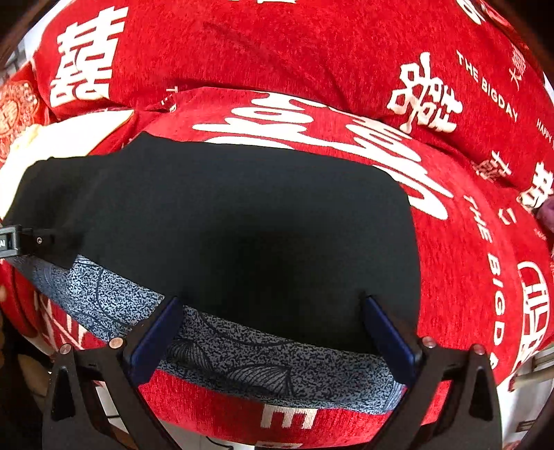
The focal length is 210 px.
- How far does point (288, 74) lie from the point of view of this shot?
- That's 31.4 centimeters.
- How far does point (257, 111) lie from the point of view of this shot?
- That's 31.6 centimeters.
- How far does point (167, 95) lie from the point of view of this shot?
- That's 37.3 centimeters.
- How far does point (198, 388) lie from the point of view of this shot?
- That's 11.0 centimeters.
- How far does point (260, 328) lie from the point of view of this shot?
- That's 10.6 centimeters.
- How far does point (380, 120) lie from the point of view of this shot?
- That's 36.7 centimeters.
